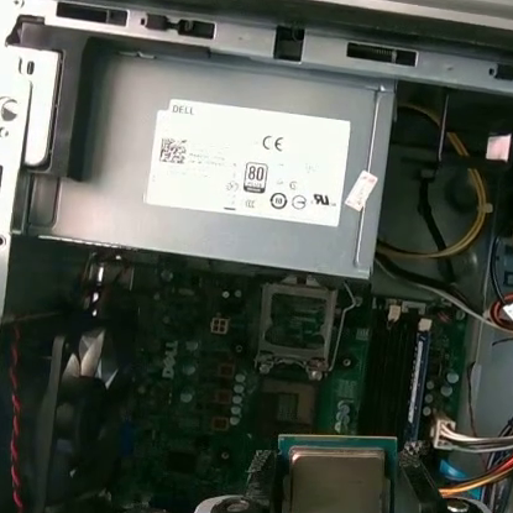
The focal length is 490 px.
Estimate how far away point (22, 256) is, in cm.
19.7
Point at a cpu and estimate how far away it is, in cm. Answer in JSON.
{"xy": [334, 495], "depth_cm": 15.1}
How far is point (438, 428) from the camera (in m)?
0.319
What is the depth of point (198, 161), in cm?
19.7
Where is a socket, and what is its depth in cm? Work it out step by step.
Position in the image: (296, 318)
Endpoints: (259, 322), (332, 329)
Span in the image = sqrt((332 - 259)^2 + (329 - 322)^2) = 73 px
Physical span: about 5.0 cm
Distance = focal length * physical span / span in the image = 490 * 5.0 / 73 = 33.6 cm
